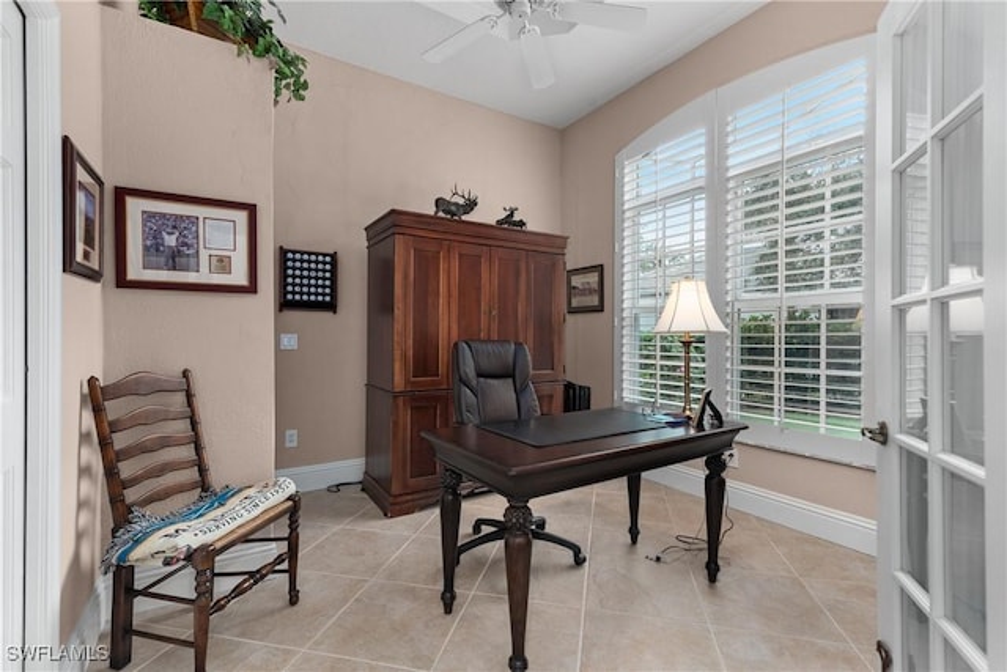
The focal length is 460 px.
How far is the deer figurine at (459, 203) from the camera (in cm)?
338.3
